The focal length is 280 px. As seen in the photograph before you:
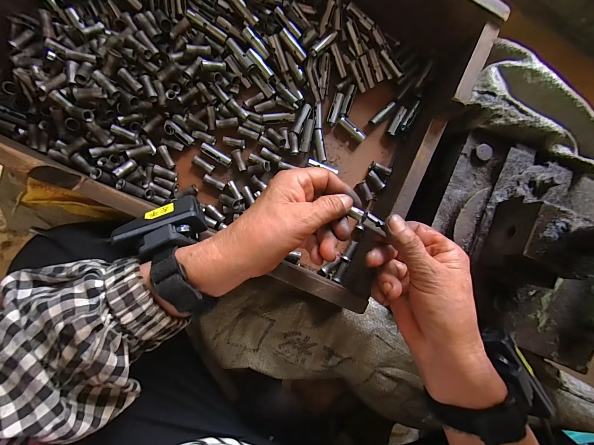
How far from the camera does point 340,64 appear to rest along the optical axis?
0.326 metres

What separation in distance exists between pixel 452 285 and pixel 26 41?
0.461 m

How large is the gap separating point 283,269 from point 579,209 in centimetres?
34.3

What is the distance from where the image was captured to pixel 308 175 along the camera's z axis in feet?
0.785

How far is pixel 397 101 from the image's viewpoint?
0.339 m

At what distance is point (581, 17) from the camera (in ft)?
1.174

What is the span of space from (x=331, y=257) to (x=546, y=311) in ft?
0.902

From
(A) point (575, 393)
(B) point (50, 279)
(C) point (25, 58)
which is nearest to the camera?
(B) point (50, 279)

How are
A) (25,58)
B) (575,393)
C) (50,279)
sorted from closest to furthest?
(50,279), (25,58), (575,393)

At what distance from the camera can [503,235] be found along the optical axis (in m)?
0.272

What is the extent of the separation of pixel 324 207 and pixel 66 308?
0.654 feet

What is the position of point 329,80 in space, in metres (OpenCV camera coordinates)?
(0.039, -0.168, 0.329)

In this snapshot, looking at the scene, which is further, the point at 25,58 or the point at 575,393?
the point at 575,393

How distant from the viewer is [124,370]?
20.5 cm

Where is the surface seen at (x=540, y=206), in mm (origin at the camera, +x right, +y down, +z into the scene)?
(210, -14, 240)

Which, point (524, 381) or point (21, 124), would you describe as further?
point (21, 124)

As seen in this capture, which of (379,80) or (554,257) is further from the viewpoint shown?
(379,80)

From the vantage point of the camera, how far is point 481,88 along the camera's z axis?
0.319m

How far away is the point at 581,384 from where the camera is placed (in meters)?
0.330

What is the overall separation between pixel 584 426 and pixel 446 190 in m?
0.299

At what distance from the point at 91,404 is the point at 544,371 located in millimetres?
477

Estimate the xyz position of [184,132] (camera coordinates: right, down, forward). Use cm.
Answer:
(-12.5, -10.0, 31.1)

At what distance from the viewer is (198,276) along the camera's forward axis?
0.210 metres
